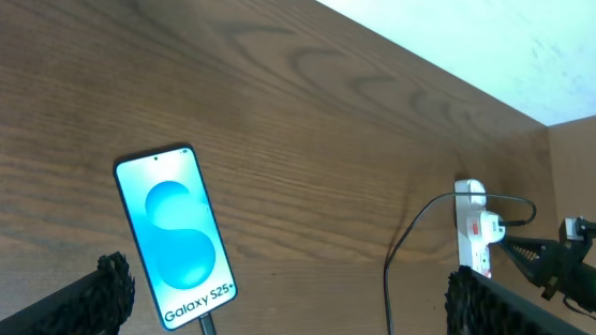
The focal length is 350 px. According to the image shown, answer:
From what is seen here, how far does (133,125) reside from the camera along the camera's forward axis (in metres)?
0.317

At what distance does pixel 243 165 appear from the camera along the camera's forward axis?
37.8 cm

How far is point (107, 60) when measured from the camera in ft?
1.026

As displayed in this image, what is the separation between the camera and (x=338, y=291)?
0.426m

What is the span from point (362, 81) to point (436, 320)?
14.72 inches

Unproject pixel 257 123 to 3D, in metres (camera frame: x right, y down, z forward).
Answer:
(-0.046, -0.050, 0.397)

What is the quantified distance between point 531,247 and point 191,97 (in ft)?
1.841

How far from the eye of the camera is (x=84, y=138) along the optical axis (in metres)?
0.293

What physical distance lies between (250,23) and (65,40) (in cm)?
19.5

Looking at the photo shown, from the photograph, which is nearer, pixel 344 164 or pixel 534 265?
pixel 344 164

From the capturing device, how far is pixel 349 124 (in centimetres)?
48.3

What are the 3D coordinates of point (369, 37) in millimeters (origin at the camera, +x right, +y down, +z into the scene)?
(109, -200, 536)

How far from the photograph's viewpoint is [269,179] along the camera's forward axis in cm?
39.4

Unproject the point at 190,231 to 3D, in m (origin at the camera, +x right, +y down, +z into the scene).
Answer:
(-0.101, 0.060, 0.325)

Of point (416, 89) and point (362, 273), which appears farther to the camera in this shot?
point (416, 89)

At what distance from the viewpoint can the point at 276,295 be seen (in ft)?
1.234

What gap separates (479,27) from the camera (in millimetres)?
526

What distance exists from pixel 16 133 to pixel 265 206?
0.759 feet

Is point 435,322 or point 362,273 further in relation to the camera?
point 435,322

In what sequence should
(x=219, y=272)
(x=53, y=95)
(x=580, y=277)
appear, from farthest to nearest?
1. (x=580, y=277)
2. (x=219, y=272)
3. (x=53, y=95)

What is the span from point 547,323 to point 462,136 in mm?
646

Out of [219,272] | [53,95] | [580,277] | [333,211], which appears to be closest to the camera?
[53,95]

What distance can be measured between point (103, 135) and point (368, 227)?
1.098ft
